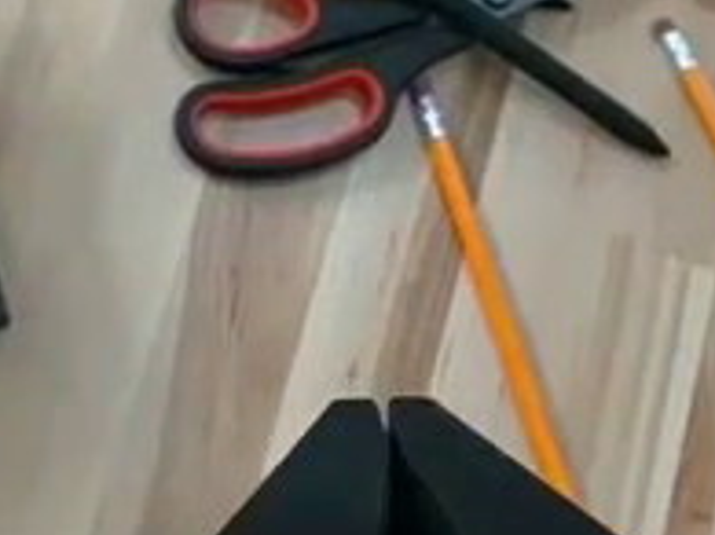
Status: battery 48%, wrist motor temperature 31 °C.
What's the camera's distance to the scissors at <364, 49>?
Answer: 39.5 centimeters
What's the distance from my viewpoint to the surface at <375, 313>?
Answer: 38.2 centimeters
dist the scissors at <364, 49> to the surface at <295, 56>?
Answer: 2.4 centimeters
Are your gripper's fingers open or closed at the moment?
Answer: Closed, or very nearly
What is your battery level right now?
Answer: My battery is at 48%.
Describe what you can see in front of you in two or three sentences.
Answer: I'm looking down at a wooden surface with visible grain and light and darker strips. A pair of scissors with black and red handles lies near the top, by a dark pen-like object, and there are two orange pencils, one of them running off the right edge. The dark tips of my gripper show at the bottom of the view.
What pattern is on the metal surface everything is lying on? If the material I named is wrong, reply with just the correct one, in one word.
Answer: Wood
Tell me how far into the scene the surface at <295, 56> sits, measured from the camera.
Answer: 38.9 centimeters
